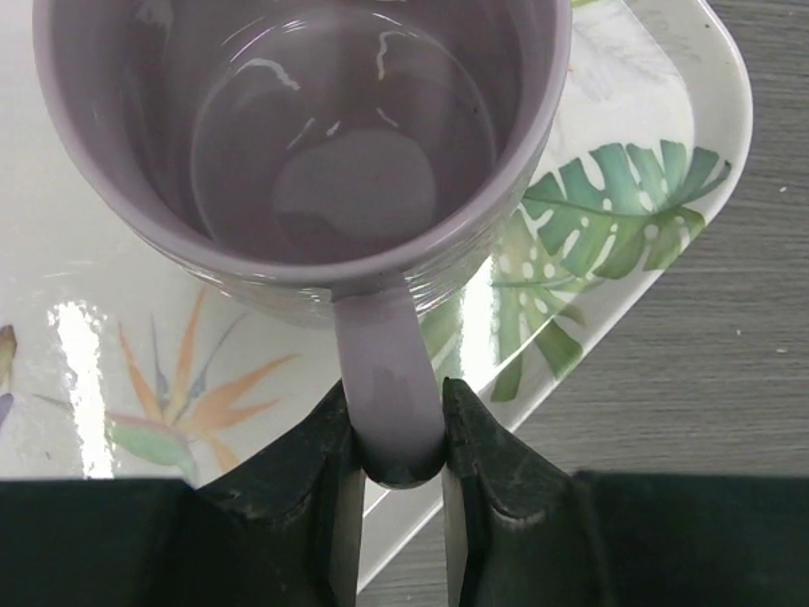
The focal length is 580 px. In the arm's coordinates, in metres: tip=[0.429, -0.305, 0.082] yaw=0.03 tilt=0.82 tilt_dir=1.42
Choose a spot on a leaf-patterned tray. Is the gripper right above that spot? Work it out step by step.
Leaf-patterned tray: pixel (50, 360)
Where the gripper would land: (400, 393)
Error right in the image ≈ -0.105 m
Error up in the image ≈ 0.004 m
Image right, in the arm's axes = (cos(yaw), sin(yaw)) = (cos(0.03), sin(0.03)) = (1.000, 0.030)
Image up, in the arm's axes = (-sin(yaw), cos(yaw)) = (-0.030, 1.000)
Move = error right × image right + error up × image up = -0.105 × (1.000, 0.030) + 0.004 × (-0.030, 1.000) = (-0.105, 0.001) m
Goal = tip + move = (0.429, -0.305) + (-0.105, 0.001) = (0.324, -0.304) m
Distance to move = √((-0.105)² + 0.001²) = 0.105 m
Lined up (within 0.02 m)? 0.105 ≥ 0.02, so no
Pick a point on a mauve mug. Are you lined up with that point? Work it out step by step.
Mauve mug: pixel (305, 137)
Where the gripper would land: (400, 393)
Error right in the image ≈ -0.023 m
Error up in the image ≈ 0.074 m
Image right, in the arm's axes = (cos(yaw), sin(yaw)) = (cos(0.03), sin(0.03)) = (1.000, 0.030)
Image up, in the arm's axes = (-sin(yaw), cos(yaw)) = (-0.030, 1.000)
Move = error right × image right + error up × image up = -0.023 × (1.000, 0.030) + 0.074 × (-0.030, 1.000) = (-0.025, 0.073) m
Goal = tip + move = (0.429, -0.305) + (-0.025, 0.073) = (0.404, -0.232) m
Distance to move = √((-0.025)² + 0.073²) = 0.077 m
Lined up (within 0.02 m)? 0.077 ≥ 0.02, so no
